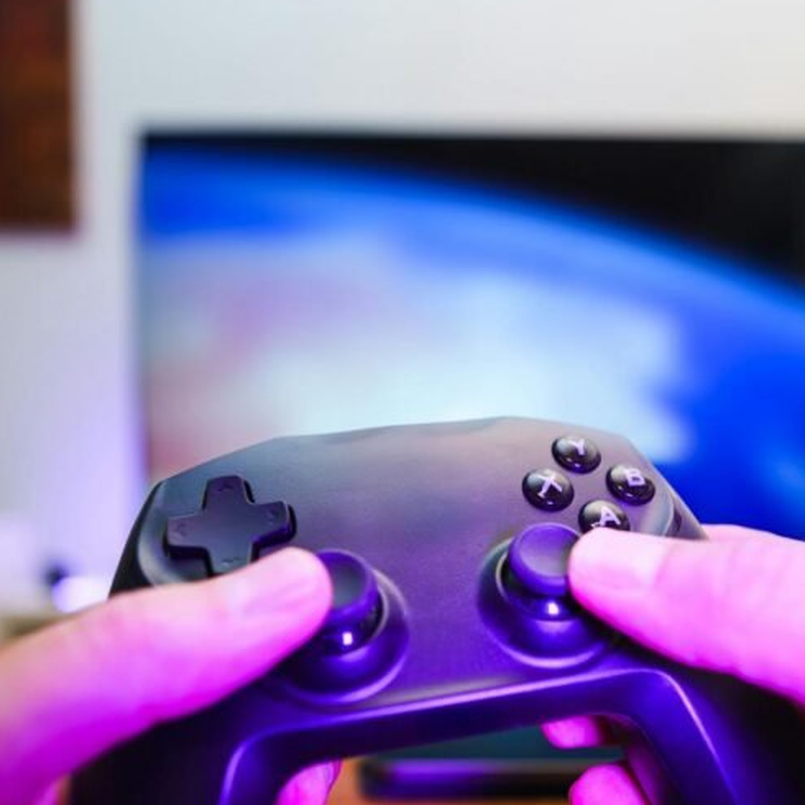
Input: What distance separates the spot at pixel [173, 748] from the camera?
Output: approximately 216 mm
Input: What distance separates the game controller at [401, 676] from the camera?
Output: approximately 221 mm
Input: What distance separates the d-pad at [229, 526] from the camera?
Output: approximately 237 mm
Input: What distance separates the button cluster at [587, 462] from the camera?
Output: approximately 261 mm
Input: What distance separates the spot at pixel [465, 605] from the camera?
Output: approximately 230 mm
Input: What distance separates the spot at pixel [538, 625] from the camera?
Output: approximately 223 mm
